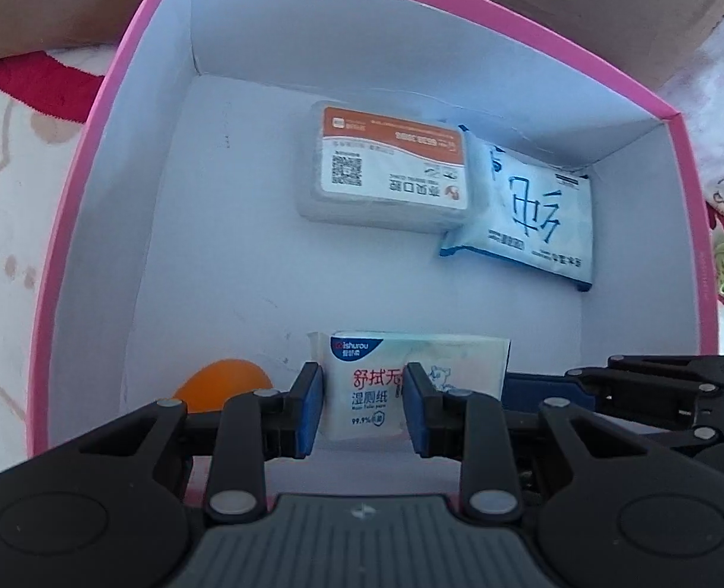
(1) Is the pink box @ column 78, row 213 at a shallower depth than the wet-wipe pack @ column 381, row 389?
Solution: Yes
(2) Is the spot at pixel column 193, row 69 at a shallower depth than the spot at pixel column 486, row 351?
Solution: No
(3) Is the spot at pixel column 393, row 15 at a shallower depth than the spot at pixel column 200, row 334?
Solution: Yes
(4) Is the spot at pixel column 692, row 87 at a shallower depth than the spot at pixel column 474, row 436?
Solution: No
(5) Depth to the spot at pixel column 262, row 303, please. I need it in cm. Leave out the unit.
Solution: 21.7
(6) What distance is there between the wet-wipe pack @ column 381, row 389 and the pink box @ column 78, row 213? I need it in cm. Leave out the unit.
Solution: 11.7
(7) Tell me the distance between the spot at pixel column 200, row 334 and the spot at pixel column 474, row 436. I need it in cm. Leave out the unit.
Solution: 15.8
